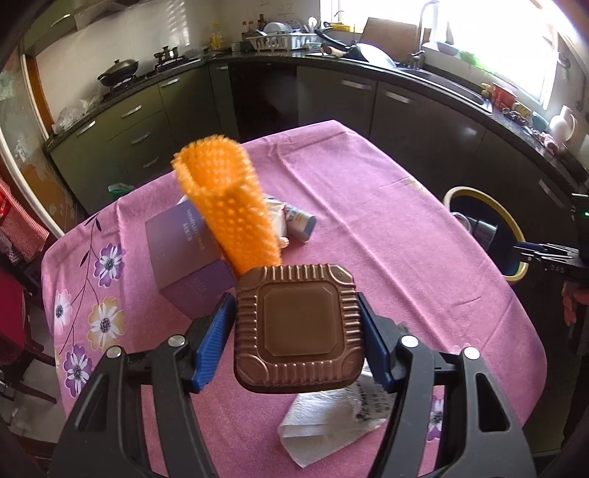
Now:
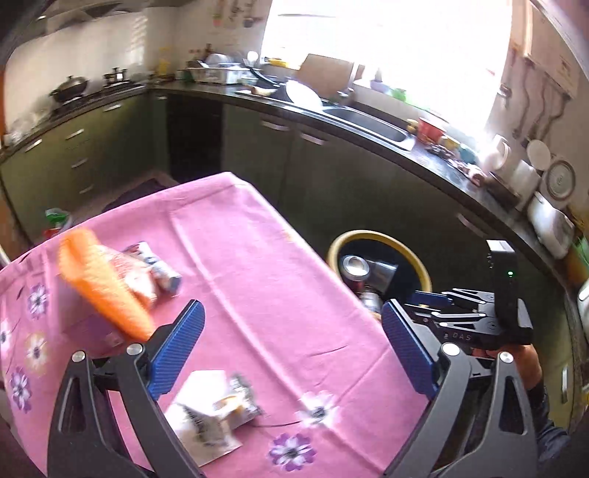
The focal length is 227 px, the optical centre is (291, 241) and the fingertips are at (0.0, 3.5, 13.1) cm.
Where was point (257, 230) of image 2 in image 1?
[381, 176]
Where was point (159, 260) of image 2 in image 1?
[286, 202]
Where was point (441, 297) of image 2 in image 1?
[539, 246]
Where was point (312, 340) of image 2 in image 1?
[454, 289]
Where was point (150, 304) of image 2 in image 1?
[280, 250]
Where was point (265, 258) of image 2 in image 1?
[396, 203]
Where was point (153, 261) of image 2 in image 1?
[277, 203]
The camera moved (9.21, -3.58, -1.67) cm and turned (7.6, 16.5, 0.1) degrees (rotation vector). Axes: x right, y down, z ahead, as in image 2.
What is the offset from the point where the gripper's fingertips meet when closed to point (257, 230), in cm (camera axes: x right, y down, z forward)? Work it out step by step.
Match in image 1: (381, 176)
Lens distortion: too large to triangulate
Depth by eye ≈ 35.9 cm
Right of the camera = (x - centre x) · depth / focal length = (257 - 291) · 35.9 / 227 = -5.4 cm
Down from the camera = (y - centre y) · depth / focal length = (230 - 241) · 35.9 / 227 = -1.7 cm
Offset = (right, down, depth) - fingertips = (-5.4, -1.7, 35.9) - (0.0, 3.5, 13.1) = (-5.4, -5.2, 22.8) cm
If I closed now, would that point be between the fingertips? no
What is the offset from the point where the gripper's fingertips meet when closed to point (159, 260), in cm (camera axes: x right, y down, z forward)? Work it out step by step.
Match in image 1: (286, 202)
Lens distortion: too large to triangulate
Depth by eye ≈ 25.5 cm
Right of the camera ≈ -16.9 cm
Down from the camera ≈ 2.5 cm
Offset = (right, down, depth) - fingertips = (-16.9, 2.5, 25.5) - (0.0, 3.5, 13.1) = (-16.9, -1.0, 12.4) cm
If I closed now, would that point be between the fingertips? no
